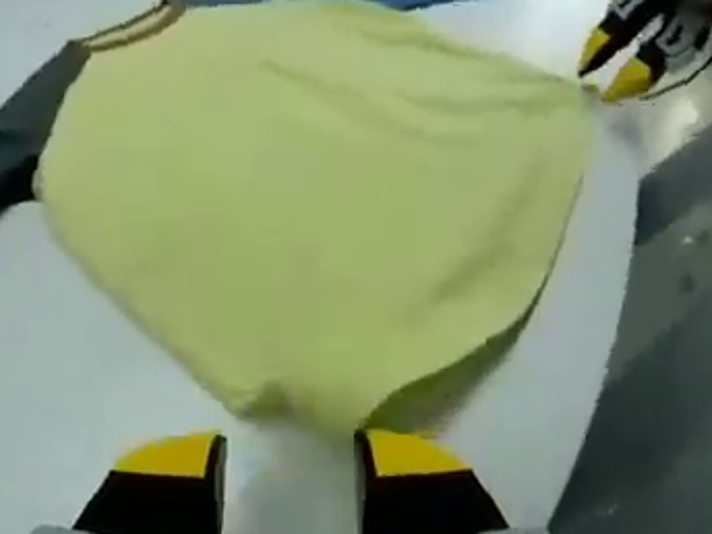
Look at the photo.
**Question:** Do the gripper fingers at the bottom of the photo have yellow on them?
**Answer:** Yes, they do.

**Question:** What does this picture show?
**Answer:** A yellow-green piece of fabric with a dark section at the left lies on a white surface, with black and yellow gripper fingers at the bottom and another gripper at the top right.

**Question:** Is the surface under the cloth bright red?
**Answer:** No, the surface under the cloth is white.

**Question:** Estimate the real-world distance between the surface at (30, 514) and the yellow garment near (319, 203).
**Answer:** From the surface at (30, 514) to the yellow garment near (319, 203) it is 198 mm.

